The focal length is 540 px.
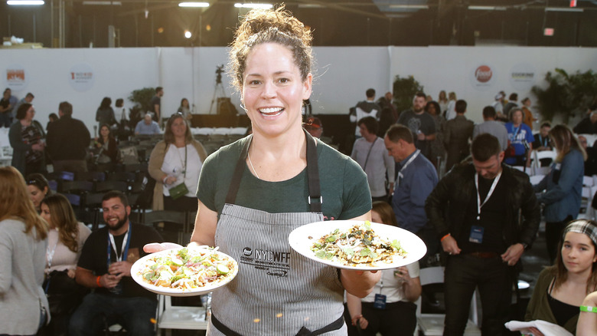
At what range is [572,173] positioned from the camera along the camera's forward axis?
461 centimetres

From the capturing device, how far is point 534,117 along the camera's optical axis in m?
14.1

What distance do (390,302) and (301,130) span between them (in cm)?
227

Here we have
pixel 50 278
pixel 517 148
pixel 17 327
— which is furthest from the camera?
pixel 517 148

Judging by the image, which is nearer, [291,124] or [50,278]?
[291,124]

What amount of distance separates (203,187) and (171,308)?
2.45m

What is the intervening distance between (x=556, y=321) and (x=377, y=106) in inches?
265

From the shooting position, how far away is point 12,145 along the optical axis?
7.13 meters

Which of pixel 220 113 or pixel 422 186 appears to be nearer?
pixel 422 186

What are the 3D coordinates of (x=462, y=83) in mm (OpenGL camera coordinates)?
(4245, 2187, -14000)

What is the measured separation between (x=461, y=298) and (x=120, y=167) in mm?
5062

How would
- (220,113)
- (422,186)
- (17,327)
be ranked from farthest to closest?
(220,113) > (422,186) > (17,327)

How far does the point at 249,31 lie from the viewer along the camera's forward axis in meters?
1.49

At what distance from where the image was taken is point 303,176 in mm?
1478

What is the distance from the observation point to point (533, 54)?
549 inches

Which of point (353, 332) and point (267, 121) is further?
point (353, 332)

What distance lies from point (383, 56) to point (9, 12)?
36.7ft

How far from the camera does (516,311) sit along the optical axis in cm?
357

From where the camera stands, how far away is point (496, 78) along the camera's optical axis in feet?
45.5

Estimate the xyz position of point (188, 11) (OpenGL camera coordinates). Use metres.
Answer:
(-2.79, 3.98, -13.75)

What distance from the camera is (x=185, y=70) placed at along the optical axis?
14.4 metres

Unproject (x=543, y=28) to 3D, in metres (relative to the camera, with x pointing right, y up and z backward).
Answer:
(6.96, 3.95, -15.40)

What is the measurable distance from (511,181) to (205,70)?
11.7 m
